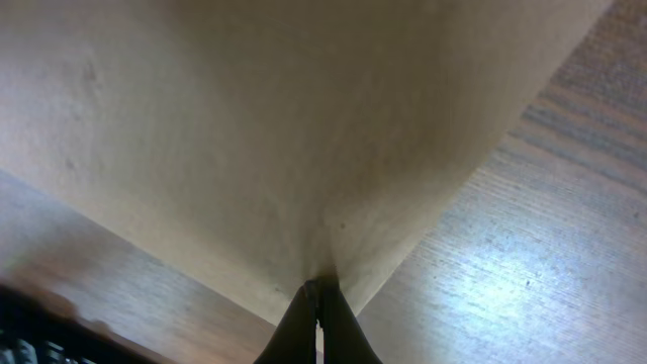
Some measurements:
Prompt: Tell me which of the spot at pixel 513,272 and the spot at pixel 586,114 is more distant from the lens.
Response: the spot at pixel 513,272

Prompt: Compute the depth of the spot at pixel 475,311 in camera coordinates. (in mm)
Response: 206 mm

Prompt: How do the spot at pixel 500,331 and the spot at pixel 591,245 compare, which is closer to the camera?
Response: the spot at pixel 591,245

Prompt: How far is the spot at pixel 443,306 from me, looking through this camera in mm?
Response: 210 mm

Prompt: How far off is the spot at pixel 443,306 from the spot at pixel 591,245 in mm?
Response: 89 mm

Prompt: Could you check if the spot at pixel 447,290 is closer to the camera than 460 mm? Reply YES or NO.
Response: YES

